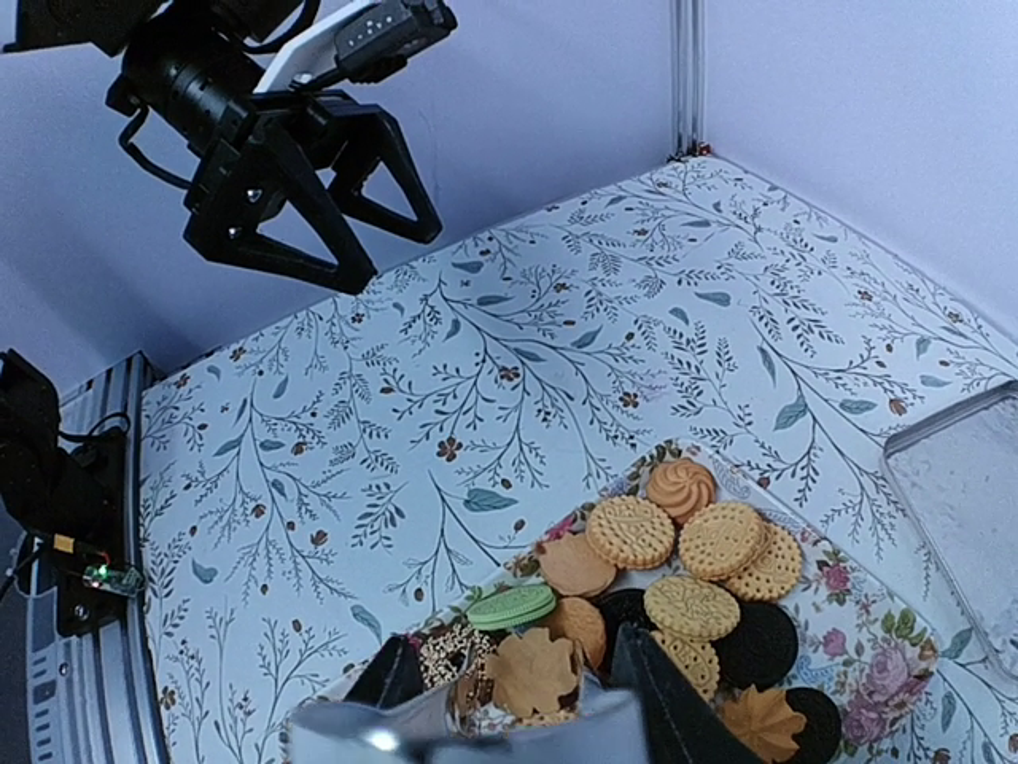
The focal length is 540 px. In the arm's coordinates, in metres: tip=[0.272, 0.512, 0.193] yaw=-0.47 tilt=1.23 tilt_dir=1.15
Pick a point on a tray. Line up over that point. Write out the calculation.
Tray: pixel (948, 465)
Spot straight below the gripper: (571, 749)
Offset right in the picture ≈ 0.268 m
Offset up in the picture ≈ 0.125 m
Picture right, in the arm's axes = (cos(yaw), sin(yaw)) = (cos(-0.47), sin(-0.47)) = (0.892, -0.453)
Picture up, in the arm's axes = (-sin(yaw), cos(yaw)) = (0.453, 0.892)
Move = offset right × picture right + offset up × picture up = 0.268 × (0.892, -0.453) + 0.125 × (0.453, 0.892) = (0.296, -0.010) m
Goal = tip + move = (0.272, 0.512) + (0.296, -0.010) = (0.568, 0.502) m
Length of the move = √(0.296² + (-0.010)²) = 0.296 m
Lined up before moving (within 0.02 m)? 0.296 ≥ 0.02, so no
